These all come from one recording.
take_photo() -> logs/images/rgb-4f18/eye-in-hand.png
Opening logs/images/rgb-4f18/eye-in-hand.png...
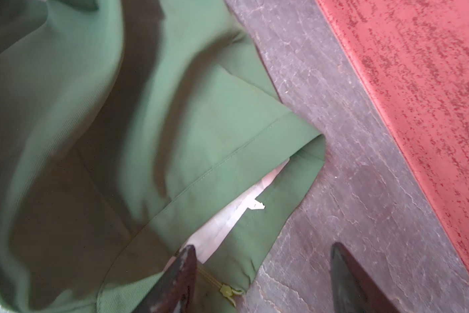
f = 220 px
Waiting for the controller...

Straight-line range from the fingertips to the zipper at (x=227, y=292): 157 millimetres.
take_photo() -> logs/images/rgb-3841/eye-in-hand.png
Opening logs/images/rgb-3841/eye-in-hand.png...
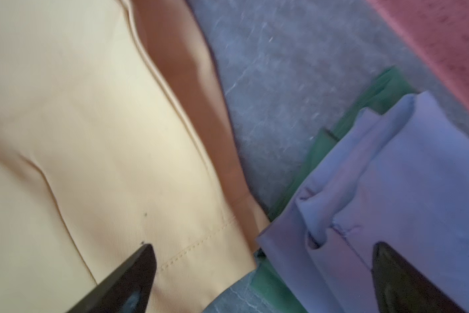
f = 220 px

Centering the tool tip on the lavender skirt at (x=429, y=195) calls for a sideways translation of 143 millimetres right.
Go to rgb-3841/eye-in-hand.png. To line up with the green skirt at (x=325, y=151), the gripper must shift right.
